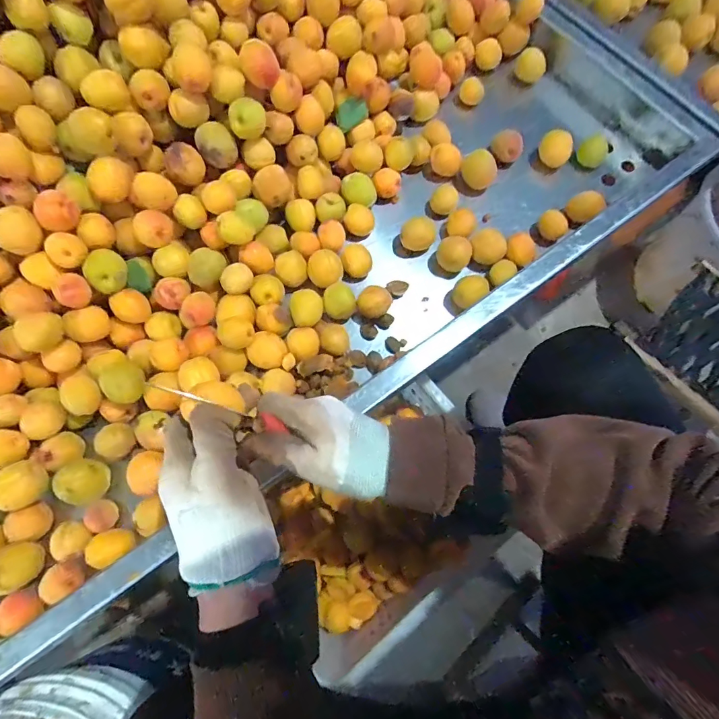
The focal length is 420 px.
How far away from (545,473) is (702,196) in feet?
2.359

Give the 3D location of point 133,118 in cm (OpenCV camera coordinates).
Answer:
(-23.5, -25.0, 43.4)

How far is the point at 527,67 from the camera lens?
60.5 cm

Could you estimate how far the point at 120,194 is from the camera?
1.461 feet

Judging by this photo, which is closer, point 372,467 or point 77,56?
point 372,467

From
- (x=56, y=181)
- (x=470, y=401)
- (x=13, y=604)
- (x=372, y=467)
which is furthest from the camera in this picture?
(x=470, y=401)

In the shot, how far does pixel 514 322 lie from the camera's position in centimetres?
91.5

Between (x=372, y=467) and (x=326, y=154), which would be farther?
(x=326, y=154)

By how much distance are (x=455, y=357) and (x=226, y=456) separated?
66.4 cm

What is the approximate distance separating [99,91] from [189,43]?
0.332 feet

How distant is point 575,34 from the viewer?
575mm

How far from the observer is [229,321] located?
443 mm

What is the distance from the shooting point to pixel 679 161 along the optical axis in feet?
1.666

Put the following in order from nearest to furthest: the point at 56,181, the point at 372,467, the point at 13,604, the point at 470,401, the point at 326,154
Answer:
the point at 372,467 < the point at 13,604 < the point at 56,181 < the point at 326,154 < the point at 470,401

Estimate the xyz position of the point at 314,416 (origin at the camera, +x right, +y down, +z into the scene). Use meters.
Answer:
(-0.034, 0.043, 0.316)

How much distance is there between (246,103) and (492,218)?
31.8 centimetres

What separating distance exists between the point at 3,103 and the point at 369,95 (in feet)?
1.246

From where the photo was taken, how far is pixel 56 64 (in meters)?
0.418

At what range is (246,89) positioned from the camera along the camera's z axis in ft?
1.520

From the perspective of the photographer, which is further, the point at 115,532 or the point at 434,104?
the point at 434,104

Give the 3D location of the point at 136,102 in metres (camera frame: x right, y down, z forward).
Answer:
(-0.234, -0.270, 0.439)

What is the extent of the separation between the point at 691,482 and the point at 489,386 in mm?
614

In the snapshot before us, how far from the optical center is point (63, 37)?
0.408 meters
